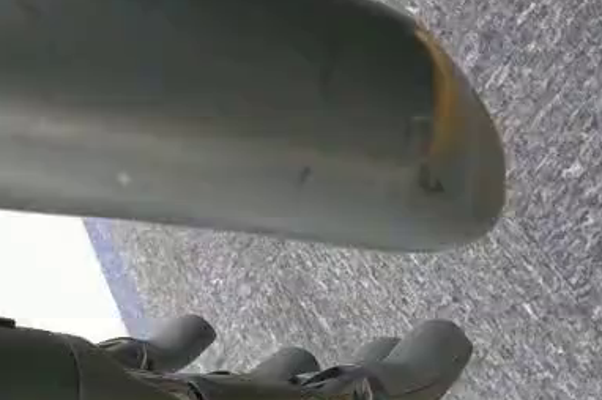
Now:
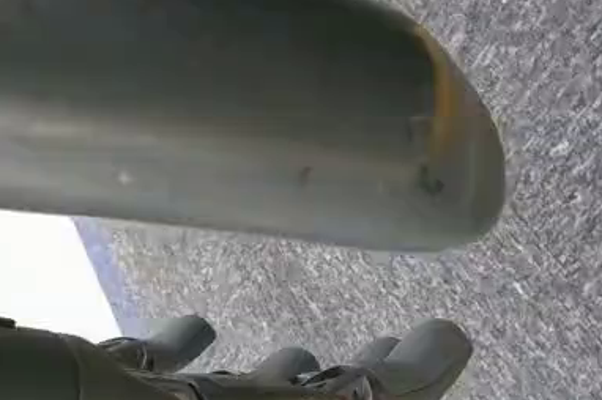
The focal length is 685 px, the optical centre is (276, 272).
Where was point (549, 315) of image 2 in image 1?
[558, 337]
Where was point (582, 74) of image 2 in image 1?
[595, 97]
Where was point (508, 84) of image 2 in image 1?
[521, 104]
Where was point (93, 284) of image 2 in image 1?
[104, 291]
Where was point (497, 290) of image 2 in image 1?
[506, 310]
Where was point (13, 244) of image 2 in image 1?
[26, 250]
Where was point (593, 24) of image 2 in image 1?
out of view
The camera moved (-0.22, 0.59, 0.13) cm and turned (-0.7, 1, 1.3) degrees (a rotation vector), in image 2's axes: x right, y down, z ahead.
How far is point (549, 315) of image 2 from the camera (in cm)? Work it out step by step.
In image 1: (558, 337)
Lens distortion: small
With the camera's turn undone = (558, 337) rotated by (0.7, -1, -1.3) degrees = (545, 322)
Shift in y = 322 - 315 = 7 px, too small to triangulate
Depth: about 59.1 cm
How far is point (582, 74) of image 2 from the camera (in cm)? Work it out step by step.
In image 1: (595, 97)
Lens distortion: small
With the camera's turn undone = (595, 97) rotated by (0.7, -1, -1.3) degrees = (577, 82)
Shift in y = 82 - 74 = 8 px, too small to triangulate
Depth: about 54.1 cm
